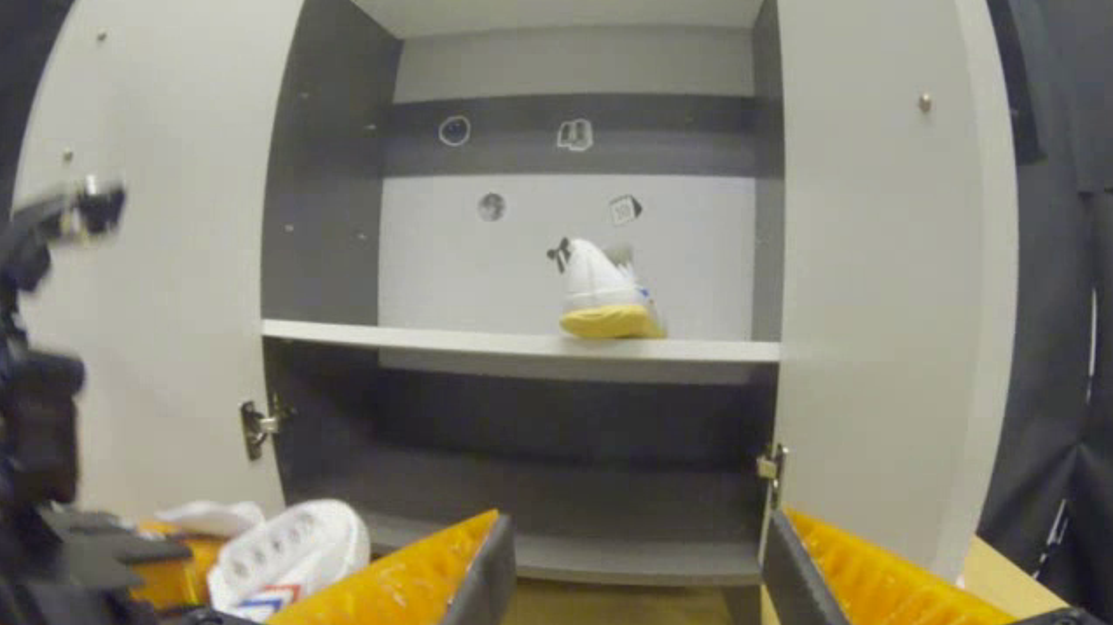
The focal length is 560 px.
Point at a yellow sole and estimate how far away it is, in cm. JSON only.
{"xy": [617, 320], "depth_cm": 40.8}
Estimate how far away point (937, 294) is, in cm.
18.4
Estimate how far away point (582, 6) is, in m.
0.611
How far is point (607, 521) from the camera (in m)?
0.512
